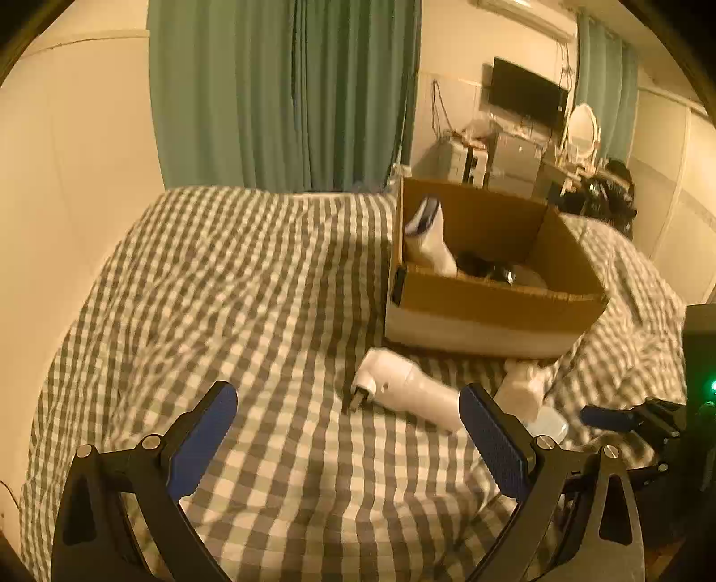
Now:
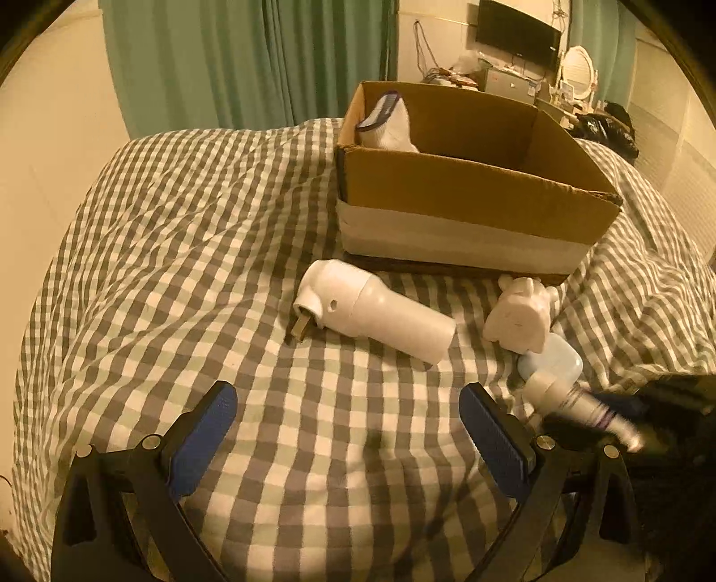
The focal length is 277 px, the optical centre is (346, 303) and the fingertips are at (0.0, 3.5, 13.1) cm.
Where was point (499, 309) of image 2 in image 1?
[505, 390]
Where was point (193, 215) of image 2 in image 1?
[245, 284]
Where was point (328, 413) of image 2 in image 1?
[380, 467]
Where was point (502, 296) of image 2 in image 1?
[507, 379]
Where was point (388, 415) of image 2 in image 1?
[421, 468]
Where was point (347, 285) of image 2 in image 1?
[397, 372]
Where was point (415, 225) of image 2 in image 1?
[446, 326]
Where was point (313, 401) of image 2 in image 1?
[370, 459]
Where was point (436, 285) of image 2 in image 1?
[455, 368]
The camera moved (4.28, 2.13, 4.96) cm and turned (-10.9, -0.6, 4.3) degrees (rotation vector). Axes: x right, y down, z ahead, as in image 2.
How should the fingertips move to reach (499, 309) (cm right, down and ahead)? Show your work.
In image 1: (505, 390)
Lens distortion: too large to triangulate
Depth ≈ 17.5 cm
Right of the camera ≈ 10.8 cm
Down from the camera ≈ 0.4 cm
Offset = (right, down, depth) − fingertips = (10.8, 0.4, 17.5) − (0.0, 3.5, 13.1) = (10.8, -3.1, 4.4) cm
Would the fingertips close on that exact spot? no
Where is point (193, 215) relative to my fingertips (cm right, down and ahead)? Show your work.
In image 1: (245, 284)
Lens distortion: too large to triangulate
Depth ≈ 23.7 cm
Right of the camera ≈ -15.4 cm
Down from the camera ≈ -8.8 cm
Offset = (right, down, depth) − fingertips = (-15.4, -8.8, 23.7) − (0.0, 3.5, 13.1) = (-15.4, -12.3, 10.6) cm
Would the fingertips close on that exact spot? no
